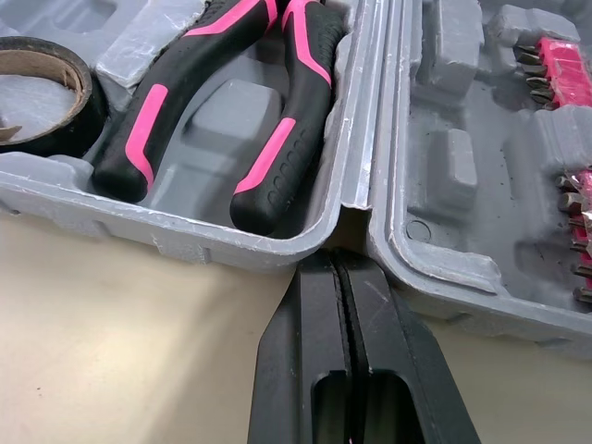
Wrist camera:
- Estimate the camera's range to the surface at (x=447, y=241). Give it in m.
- about 0.109 m
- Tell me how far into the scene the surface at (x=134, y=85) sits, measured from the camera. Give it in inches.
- about 4.0 in
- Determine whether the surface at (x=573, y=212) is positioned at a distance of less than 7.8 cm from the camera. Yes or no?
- no
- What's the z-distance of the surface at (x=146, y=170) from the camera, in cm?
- about 8.8 cm
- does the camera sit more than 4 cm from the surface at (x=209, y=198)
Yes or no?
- yes
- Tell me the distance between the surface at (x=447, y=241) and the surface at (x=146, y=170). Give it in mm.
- about 86 mm
